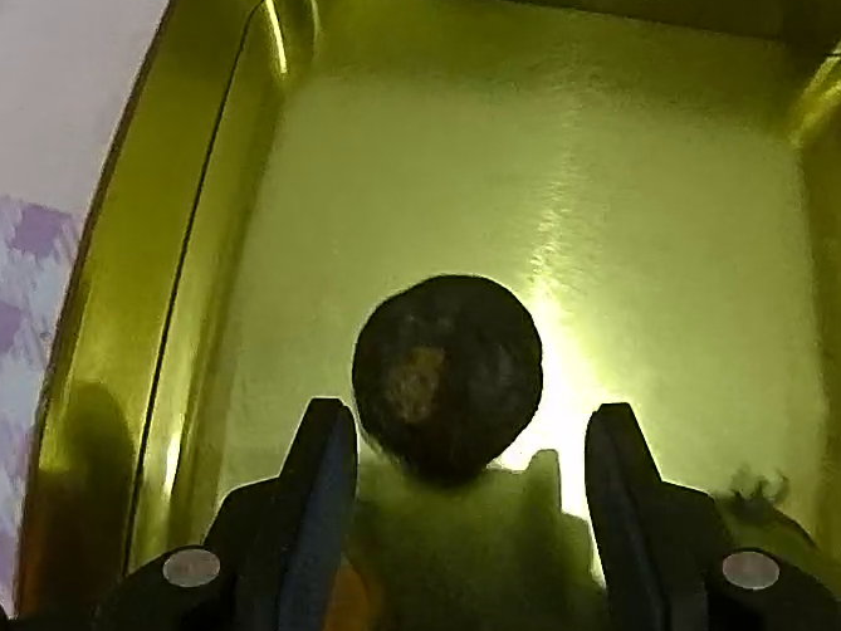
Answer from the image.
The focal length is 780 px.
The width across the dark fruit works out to 3.9 cm.
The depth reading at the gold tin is 14.9 cm.
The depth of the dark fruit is 13.8 cm.
